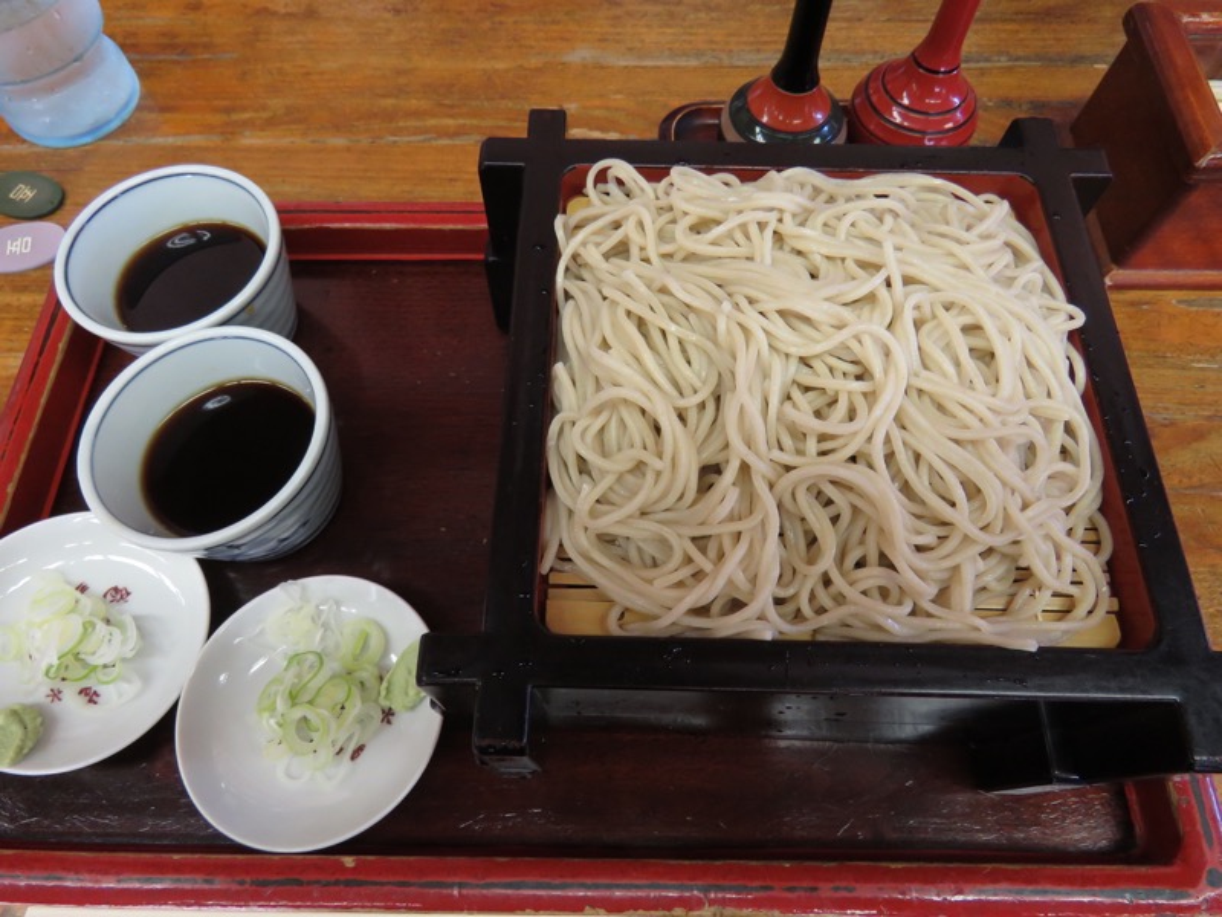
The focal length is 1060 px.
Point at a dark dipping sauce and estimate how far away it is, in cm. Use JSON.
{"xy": [225, 454], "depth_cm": 36.1}
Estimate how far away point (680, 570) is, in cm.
30.7
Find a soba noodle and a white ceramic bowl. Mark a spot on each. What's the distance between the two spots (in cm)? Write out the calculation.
Soba noodle: pixel (817, 413), depth: about 32.6 cm
White ceramic bowl: pixel (174, 388), depth: about 35.8 cm
Offset in the image plane: about 21.1 cm
Depth offset = 35.8 - 32.6 = 3.2 cm
Distance = sqrt(offset in the image plane^2 + depth offset^2) = sqrt(21.1^2 + 3.2^2) = 21.3 cm
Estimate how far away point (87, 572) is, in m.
0.362
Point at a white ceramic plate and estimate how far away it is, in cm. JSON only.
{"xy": [240, 751], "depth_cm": 33.5}
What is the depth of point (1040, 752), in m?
0.303
